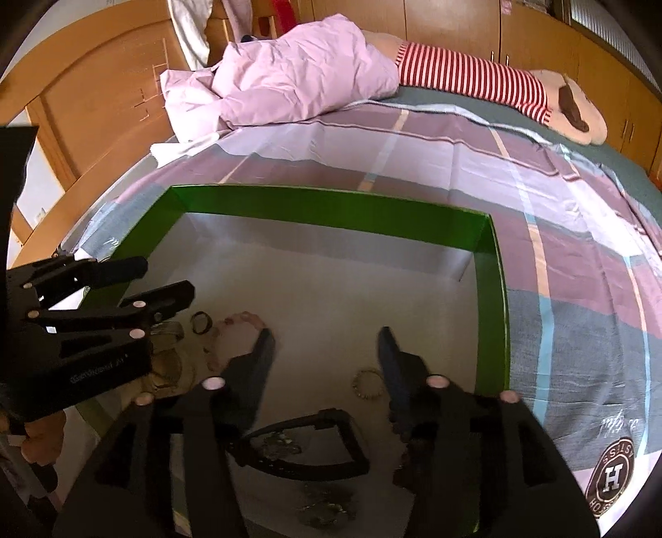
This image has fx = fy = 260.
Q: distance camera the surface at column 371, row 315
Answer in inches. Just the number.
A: 7
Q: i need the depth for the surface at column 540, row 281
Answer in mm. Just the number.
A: 175
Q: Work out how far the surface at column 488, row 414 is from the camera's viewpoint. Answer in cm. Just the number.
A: 6
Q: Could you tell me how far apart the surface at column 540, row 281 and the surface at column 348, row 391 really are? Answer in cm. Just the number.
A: 20
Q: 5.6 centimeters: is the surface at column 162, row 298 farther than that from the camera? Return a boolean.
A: true
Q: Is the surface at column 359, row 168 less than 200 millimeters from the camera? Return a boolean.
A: false
